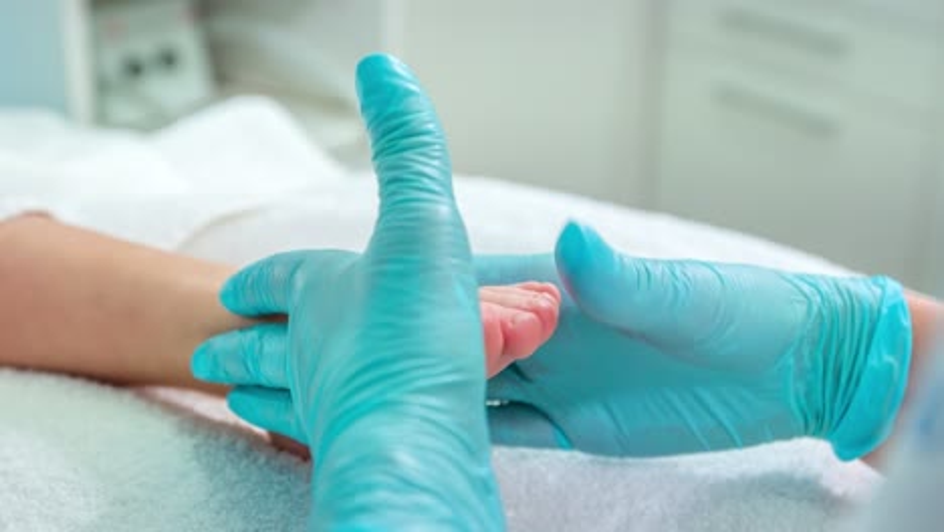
**Question:** the spot at pixel (378, 387) vs the spot at pixel (45, 438), which is further away
**Answer:** spot at pixel (45, 438)

**Question:** What's the distance from my viewpoint to the blue latex glove at (700, 357) (cm)?
**Answer:** 79.7

**Question:** Estimate the camera's range to the spot at pixel (813, 341). In cm, please.
**Answer:** 80.0

**Question:** What's the distance to the spot at pixel (587, 436) from the camera position (cm)?
**Answer:** 80.8

**Question:** How distant is the spot at pixel (813, 341) from the blue latex glove at (700, 357) (cm)?
**Answer:** 4.9

